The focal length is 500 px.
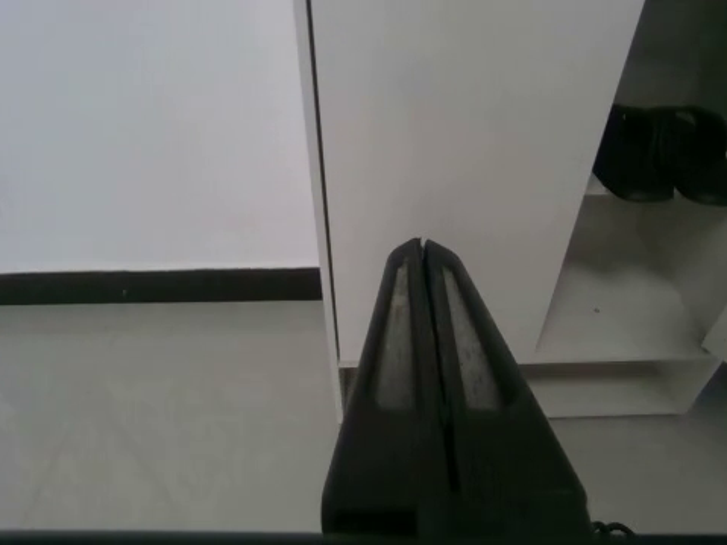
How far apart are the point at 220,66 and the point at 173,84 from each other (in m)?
0.08

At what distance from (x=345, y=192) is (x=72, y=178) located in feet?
1.92

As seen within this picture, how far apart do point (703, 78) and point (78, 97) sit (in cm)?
95.0

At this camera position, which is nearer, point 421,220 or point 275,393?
point 421,220

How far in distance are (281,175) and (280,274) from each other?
0.21 metres

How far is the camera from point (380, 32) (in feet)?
1.35

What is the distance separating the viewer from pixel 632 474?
0.74 meters

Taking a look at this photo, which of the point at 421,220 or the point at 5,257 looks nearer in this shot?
the point at 421,220

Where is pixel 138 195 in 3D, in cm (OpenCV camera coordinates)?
(-38.9, -13.4, 86.5)

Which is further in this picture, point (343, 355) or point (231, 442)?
point (231, 442)

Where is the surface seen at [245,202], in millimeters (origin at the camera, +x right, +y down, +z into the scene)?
(-209, -123, 877)

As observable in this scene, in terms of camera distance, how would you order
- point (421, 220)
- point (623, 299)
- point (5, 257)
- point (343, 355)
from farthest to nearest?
point (5, 257) → point (623, 299) → point (343, 355) → point (421, 220)

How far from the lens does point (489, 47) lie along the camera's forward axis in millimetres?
421

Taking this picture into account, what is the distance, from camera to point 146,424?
2.709 feet

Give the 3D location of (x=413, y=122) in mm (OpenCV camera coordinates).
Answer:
(46, -141, 463)

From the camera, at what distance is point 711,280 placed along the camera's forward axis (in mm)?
712

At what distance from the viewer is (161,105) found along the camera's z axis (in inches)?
30.20

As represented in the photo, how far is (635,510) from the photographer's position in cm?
70.6

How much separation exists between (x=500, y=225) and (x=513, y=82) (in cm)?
15.7

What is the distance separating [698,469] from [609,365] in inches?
8.01

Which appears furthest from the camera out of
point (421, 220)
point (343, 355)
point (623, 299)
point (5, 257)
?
point (5, 257)

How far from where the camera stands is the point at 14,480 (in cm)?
76.5

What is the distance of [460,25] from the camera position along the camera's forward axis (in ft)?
1.34
